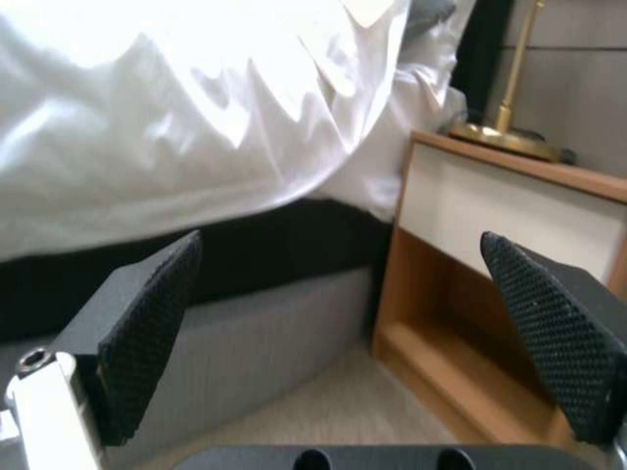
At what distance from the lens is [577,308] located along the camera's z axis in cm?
7.8

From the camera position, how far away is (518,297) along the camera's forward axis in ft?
0.33

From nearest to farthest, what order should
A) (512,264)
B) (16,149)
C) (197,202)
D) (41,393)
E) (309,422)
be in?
(41,393), (512,264), (16,149), (197,202), (309,422)

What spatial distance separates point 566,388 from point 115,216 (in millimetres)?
402

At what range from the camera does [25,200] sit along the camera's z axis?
11.90 inches

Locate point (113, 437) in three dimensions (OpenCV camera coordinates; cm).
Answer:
(-4.7, 3.5, 7.4)

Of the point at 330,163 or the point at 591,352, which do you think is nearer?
the point at 591,352

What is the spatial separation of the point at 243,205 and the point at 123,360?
0.36 metres

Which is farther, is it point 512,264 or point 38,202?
point 38,202

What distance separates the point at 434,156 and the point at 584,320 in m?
0.60

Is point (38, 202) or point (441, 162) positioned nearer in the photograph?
point (38, 202)

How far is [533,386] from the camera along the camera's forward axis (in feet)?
2.41

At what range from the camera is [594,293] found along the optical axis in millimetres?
83

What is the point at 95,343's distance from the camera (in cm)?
7.0

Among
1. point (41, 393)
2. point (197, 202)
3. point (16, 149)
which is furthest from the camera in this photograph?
point (197, 202)

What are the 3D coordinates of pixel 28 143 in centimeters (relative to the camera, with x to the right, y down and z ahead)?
(-25.7, -6.2, 28.2)

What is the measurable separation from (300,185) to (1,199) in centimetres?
31.1

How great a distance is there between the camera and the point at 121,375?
0.07 m

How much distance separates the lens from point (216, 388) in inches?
21.03

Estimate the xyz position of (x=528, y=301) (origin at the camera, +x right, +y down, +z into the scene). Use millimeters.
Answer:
(65, 15, 95)

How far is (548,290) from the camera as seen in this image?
8.8 cm

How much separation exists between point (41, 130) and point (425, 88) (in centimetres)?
62.7

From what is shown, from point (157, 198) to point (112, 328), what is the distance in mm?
331
